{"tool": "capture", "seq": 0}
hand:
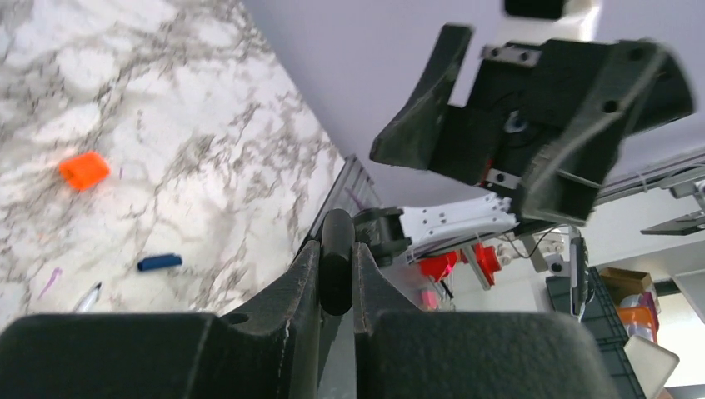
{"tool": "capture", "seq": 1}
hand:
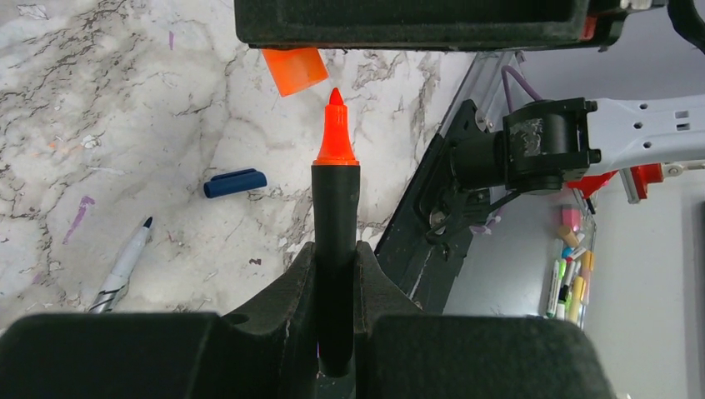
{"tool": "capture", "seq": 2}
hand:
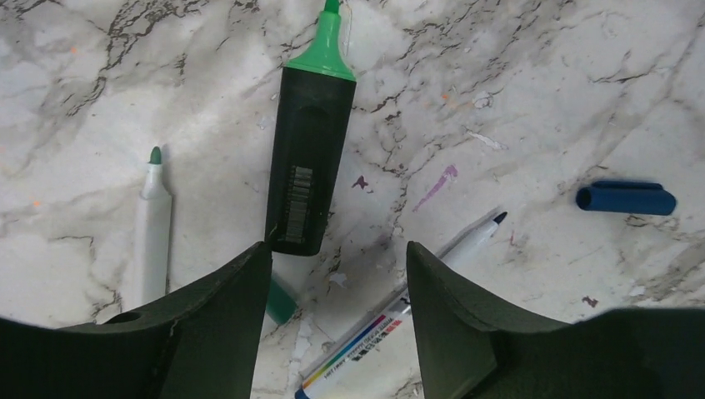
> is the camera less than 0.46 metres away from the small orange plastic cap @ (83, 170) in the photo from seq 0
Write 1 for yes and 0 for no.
1
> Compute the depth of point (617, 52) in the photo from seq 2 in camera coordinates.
0.151 metres.
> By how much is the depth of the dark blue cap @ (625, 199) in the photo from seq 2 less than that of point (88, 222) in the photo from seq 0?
0.163 metres.
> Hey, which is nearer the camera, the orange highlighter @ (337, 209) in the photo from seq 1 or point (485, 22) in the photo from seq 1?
Point (485, 22) in the photo from seq 1.
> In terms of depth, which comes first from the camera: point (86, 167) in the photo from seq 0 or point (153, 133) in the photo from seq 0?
Point (86, 167) in the photo from seq 0.
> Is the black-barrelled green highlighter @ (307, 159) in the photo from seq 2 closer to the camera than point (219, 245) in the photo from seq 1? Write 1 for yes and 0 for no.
1
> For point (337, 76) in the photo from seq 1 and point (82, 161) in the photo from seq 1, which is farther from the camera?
Point (337, 76) in the photo from seq 1.
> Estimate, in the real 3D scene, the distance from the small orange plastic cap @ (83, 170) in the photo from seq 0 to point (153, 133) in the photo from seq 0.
0.106 metres.
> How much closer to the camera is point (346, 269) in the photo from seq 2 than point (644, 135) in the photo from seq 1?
0.136 metres.
